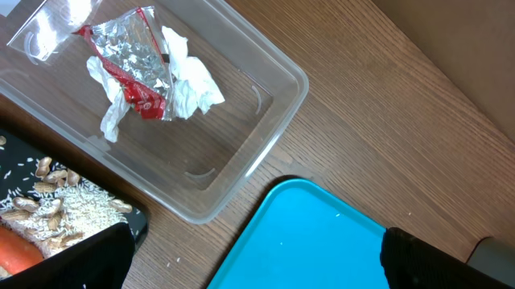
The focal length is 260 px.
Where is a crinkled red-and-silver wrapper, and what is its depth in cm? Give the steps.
Pixel: (125, 40)
Opposite edges: (114, 19), (149, 118)
Size in pixels = √((149 - 114)² + (118 - 19)²) = 105 px
Actual size ≈ 10.6 cm
Distance from the camera = focal length · actual size / size in pixels = 260 · 10.6 / 105 = 26.2 cm
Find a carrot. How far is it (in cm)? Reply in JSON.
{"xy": [20, 254], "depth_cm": 28.4}
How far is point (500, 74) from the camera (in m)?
0.343
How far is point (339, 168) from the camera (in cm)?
37.5
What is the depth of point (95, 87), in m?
0.320
